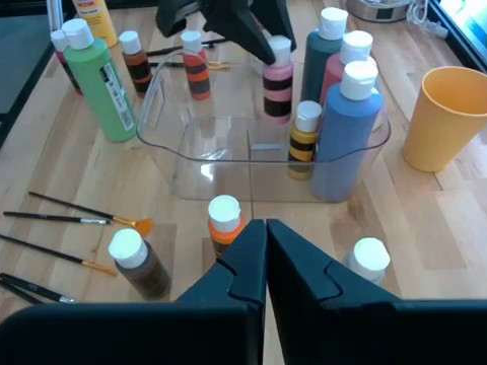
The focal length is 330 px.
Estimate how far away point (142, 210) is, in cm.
40.1
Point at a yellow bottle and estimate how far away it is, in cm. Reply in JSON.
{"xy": [100, 28], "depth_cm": 59.8}
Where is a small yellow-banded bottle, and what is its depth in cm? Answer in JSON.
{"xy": [303, 138], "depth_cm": 35.4}
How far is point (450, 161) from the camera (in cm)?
41.8
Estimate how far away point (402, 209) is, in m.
0.381
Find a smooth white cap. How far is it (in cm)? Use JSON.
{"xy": [127, 247], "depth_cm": 26.2}
